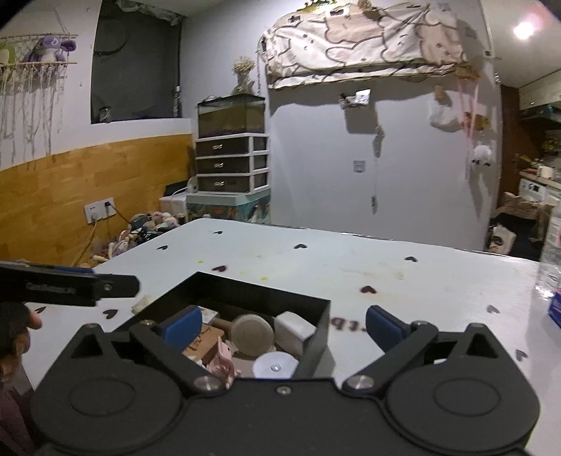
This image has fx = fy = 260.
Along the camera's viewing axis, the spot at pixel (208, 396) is 2 in out.
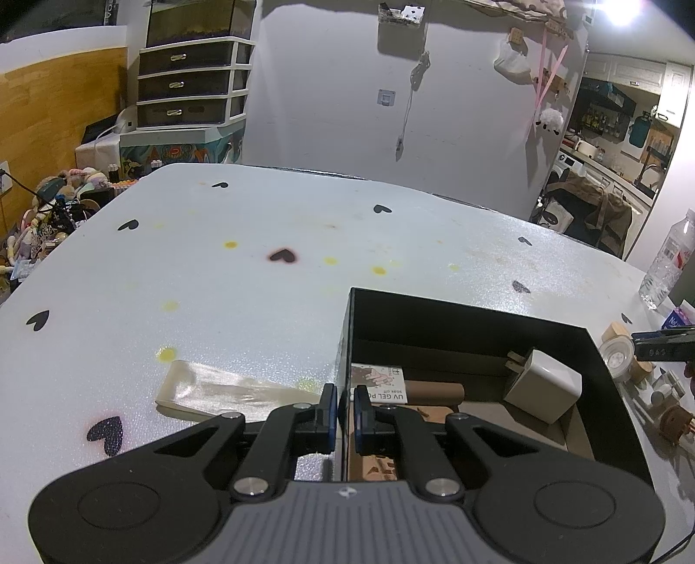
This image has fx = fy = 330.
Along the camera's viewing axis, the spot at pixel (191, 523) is 2 in out.
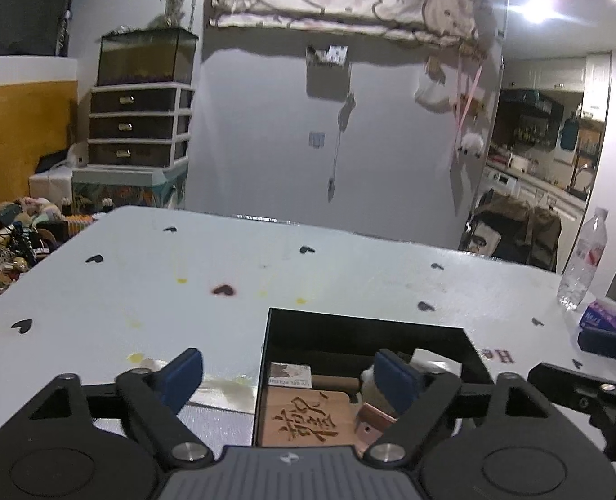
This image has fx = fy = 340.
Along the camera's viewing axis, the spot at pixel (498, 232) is 48 in out.
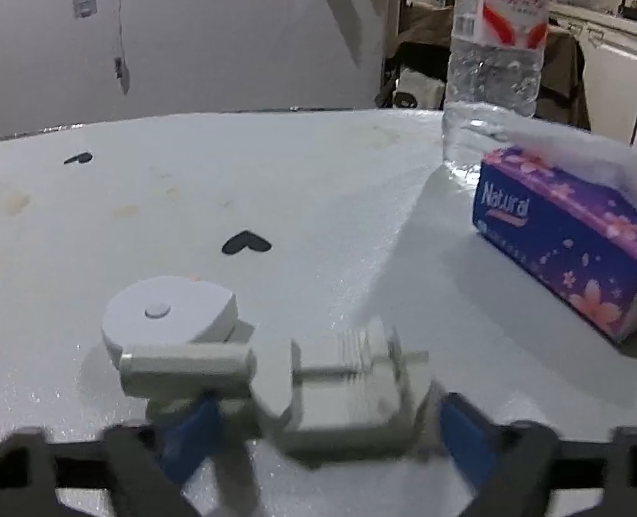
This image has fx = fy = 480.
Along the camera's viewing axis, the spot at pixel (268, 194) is 13 in out.
